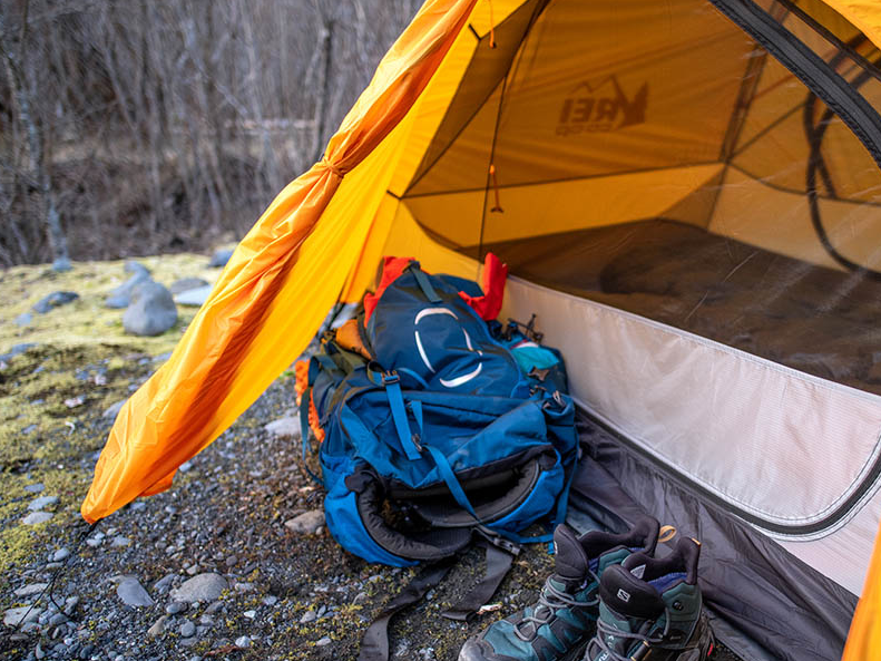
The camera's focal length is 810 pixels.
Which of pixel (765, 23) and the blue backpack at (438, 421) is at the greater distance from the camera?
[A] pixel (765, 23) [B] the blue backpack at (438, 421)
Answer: [B]
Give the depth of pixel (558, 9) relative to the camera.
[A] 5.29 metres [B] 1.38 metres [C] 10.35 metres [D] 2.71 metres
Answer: [B]
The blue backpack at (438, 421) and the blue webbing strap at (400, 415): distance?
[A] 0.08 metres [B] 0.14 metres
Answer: [A]
